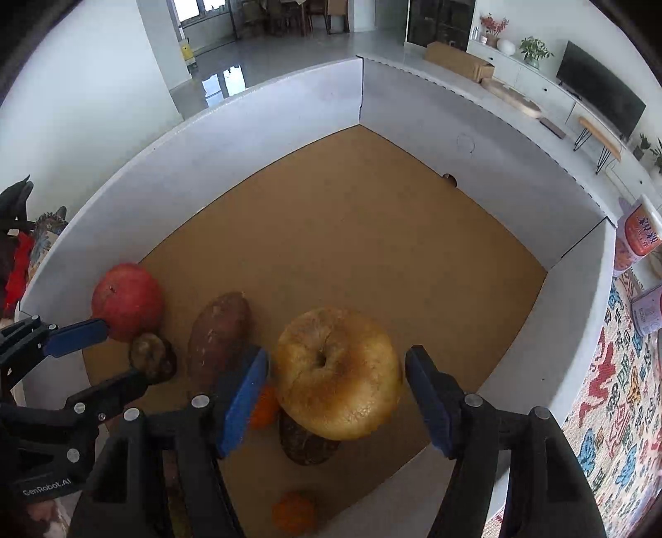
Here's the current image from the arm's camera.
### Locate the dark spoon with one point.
I can't tell, because I don't see any dark spoon.

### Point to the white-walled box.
265,137

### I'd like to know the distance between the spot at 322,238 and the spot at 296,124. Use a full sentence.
The vector from the spot at 322,238 to the spot at 296,124 has a length of 133 millimeters.

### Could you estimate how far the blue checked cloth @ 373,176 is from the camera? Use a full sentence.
This photo doesn't show any blue checked cloth.

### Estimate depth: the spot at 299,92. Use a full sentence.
The distance between the lens and the spot at 299,92 is 193 millimeters.

